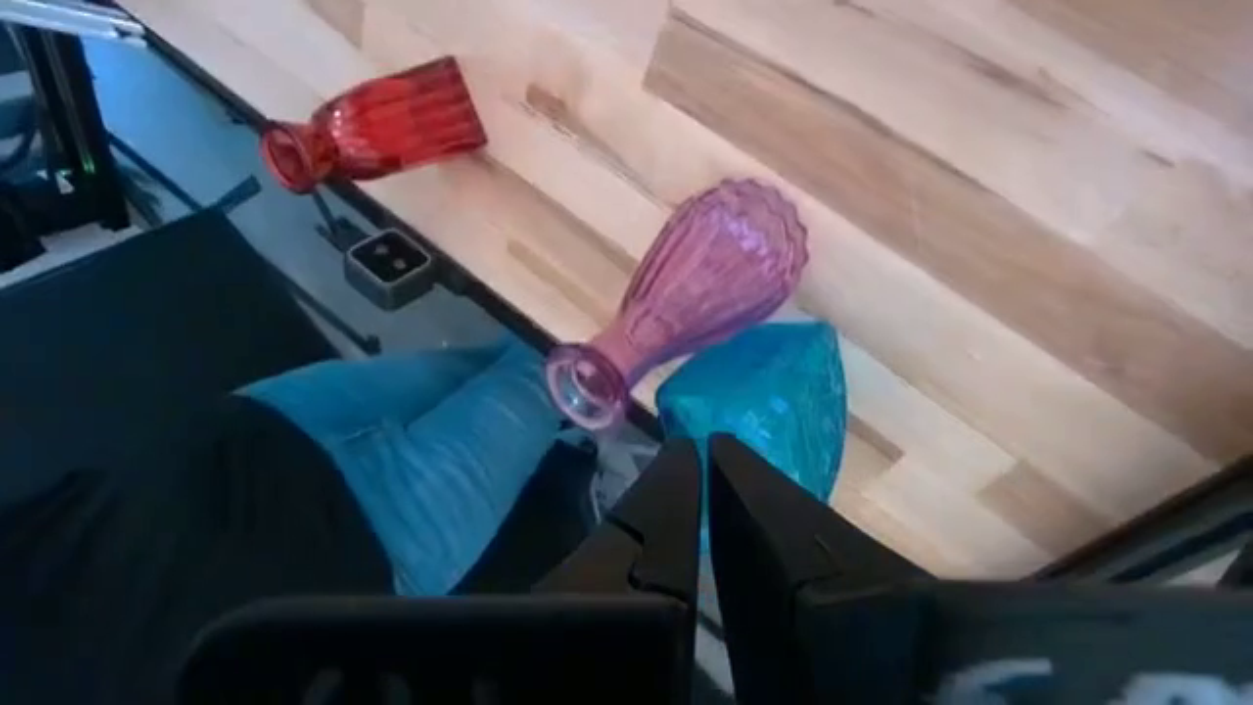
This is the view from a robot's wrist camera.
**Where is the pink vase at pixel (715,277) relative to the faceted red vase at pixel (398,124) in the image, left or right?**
right

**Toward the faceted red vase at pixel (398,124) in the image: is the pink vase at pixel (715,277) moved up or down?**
up

